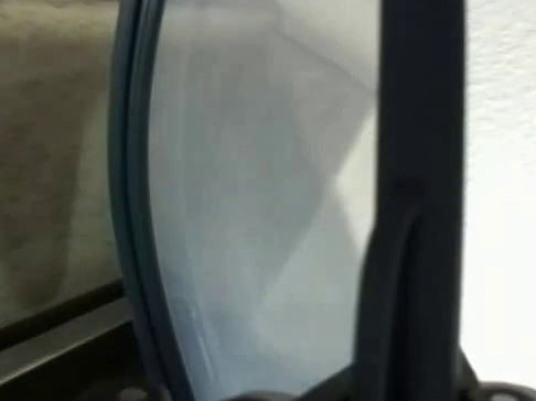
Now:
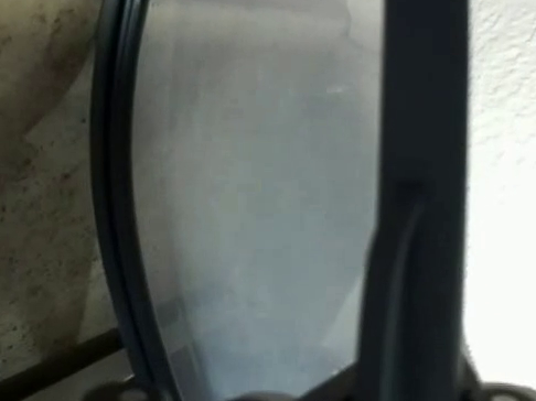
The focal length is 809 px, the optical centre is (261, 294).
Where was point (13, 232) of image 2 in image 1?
out of view
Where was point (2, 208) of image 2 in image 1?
out of view
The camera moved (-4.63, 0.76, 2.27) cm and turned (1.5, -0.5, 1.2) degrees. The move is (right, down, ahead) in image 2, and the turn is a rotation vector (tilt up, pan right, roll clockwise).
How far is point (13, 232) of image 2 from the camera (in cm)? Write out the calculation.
In image 1: out of view, so can't triangulate
Depth by eye ≈ 36.5 cm
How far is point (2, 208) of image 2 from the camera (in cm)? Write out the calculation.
In image 1: out of view, so can't triangulate
Depth by eye ≈ 35.0 cm
